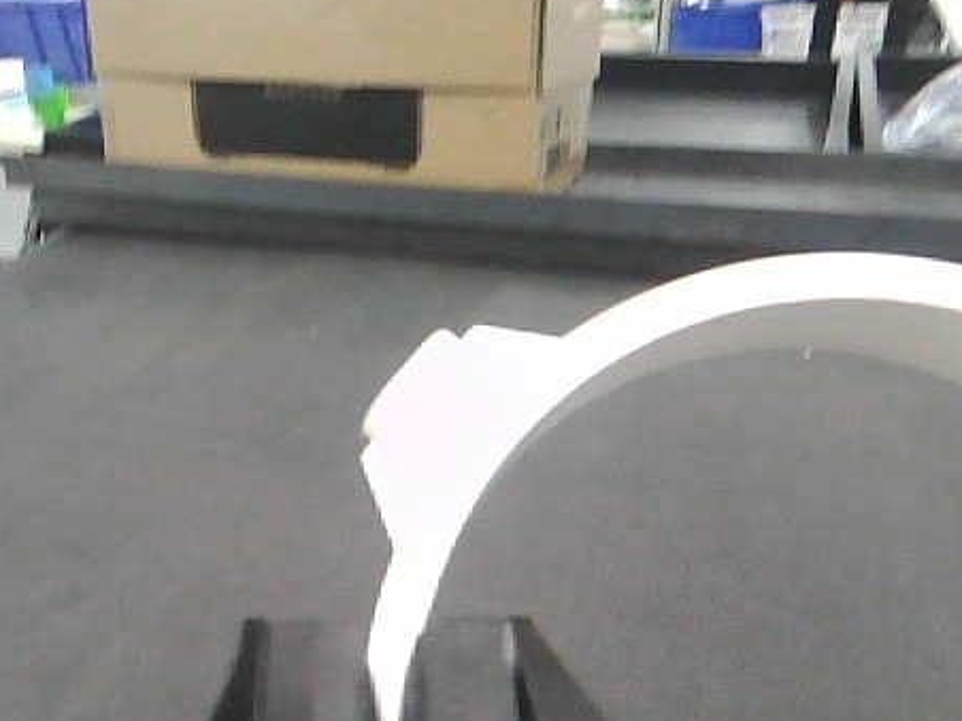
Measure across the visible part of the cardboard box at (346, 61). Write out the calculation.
Real span ≈ 51.2 cm
Edges: (94, 61), (596, 61)
Apparent span = 596 - 94 = 502 px
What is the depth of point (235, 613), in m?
0.60
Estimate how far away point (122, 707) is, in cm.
54.3
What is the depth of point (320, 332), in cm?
90.9
